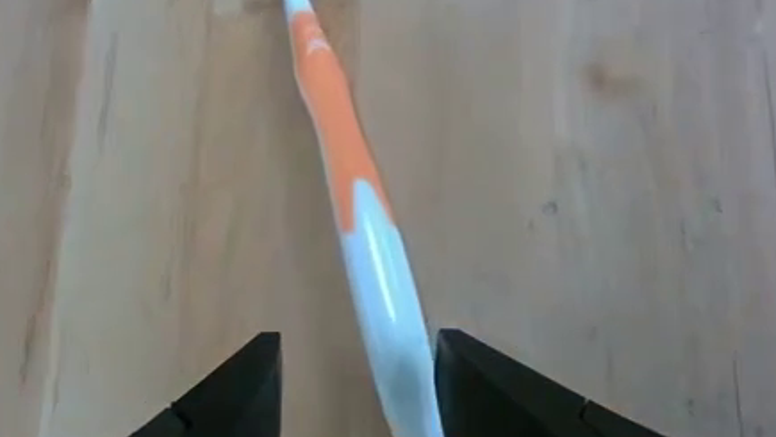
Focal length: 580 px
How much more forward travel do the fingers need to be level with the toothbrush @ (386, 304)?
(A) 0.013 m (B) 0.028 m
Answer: (A) 0.013 m
